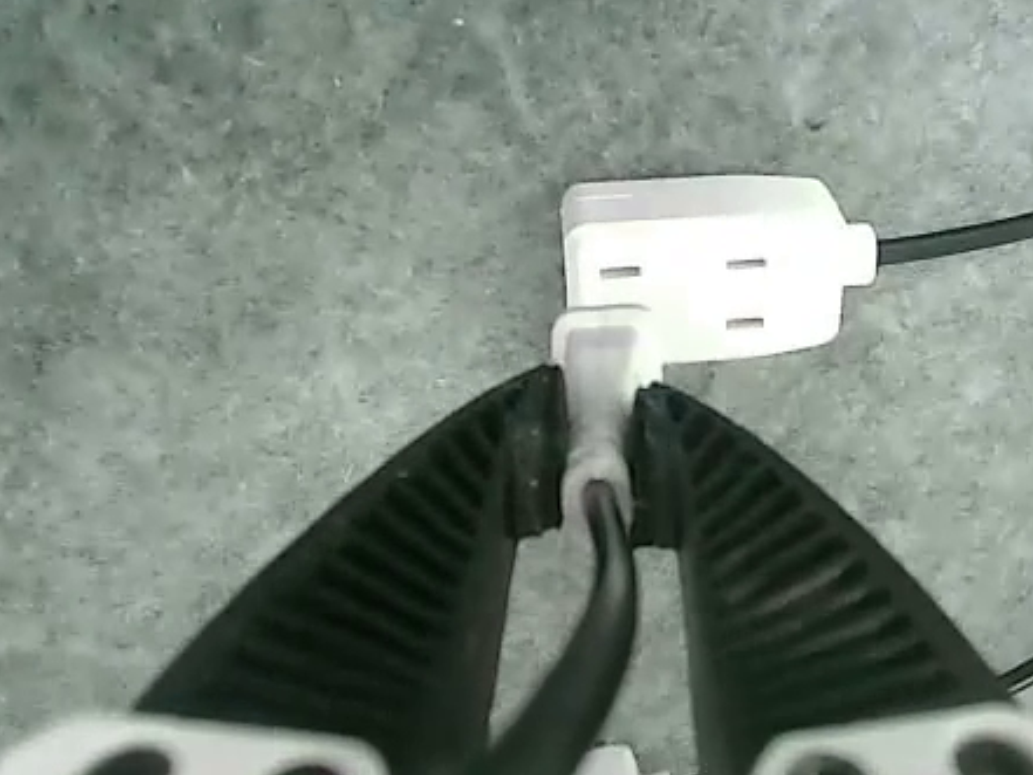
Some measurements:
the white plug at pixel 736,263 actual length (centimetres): 5.8
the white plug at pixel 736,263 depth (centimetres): 18.2
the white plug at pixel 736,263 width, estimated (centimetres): 3.3
